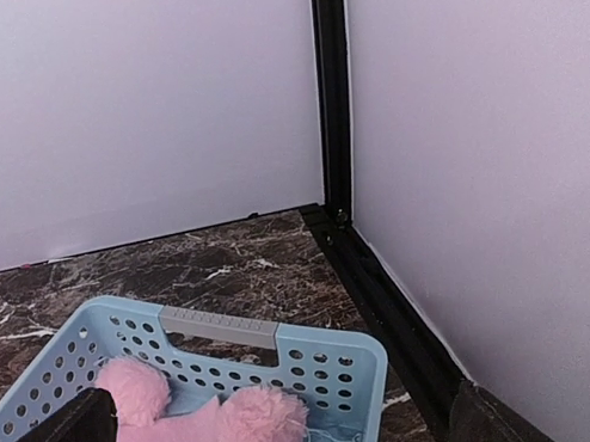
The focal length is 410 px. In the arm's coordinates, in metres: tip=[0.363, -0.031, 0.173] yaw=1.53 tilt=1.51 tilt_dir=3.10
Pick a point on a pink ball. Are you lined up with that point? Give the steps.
Pink ball: pixel (262, 419)
Going straight down, the gripper lands: below the image
Gap right in the image ≈ -0.022 m
Gap up in the image ≈ 0.075 m
Image right, in the arm's axes = (cos(yaw), sin(yaw)) = (cos(1.53), sin(1.53)) = (0.041, 0.999)
Image up, in the arm's axes = (-sin(yaw), cos(yaw)) = (-0.999, 0.041)
Move = gap right · image right + gap up · image up = -0.022 · (0.041, 0.999) + 0.075 · (-0.999, 0.041) = (-0.076, -0.019) m
Target = tip + move = (0.363, -0.031) + (-0.076, -0.019) = (0.287, -0.050) m
Length of the move = √((-0.076)² + (-0.019)²) = 0.078 m
Lined up (within 0.02 m)? 0.078 ≥ 0.02, so no
